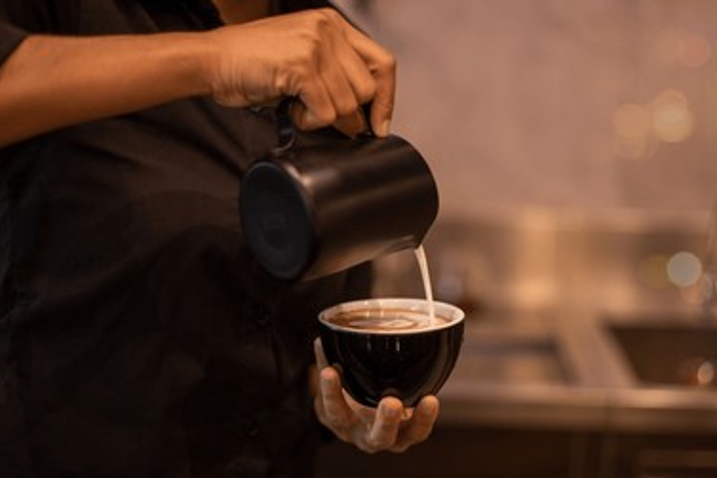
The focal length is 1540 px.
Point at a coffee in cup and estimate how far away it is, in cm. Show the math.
Position in the image: (392, 347)
Edges: (324, 347), (459, 347)
Size in pixels = 459 - 324 = 135 px
True size ≈ 9.3 cm
Distance from the camera = focal length * true size / size in pixels = 1540 * 9.3 / 135 = 106.1 cm
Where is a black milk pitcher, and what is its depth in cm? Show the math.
Position in the image: (333, 200)
Edges: (240, 214), (436, 185)
Size in pixels = sqrt((436 - 240)^2 + (214 - 185)^2) = 198 px
True size ≈ 12.8 cm
Distance from the camera = focal length * true size / size in pixels = 1540 * 12.8 / 198 = 99.6 cm
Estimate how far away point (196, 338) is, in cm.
118.3
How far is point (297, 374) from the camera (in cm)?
125.7
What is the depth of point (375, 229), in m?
1.017
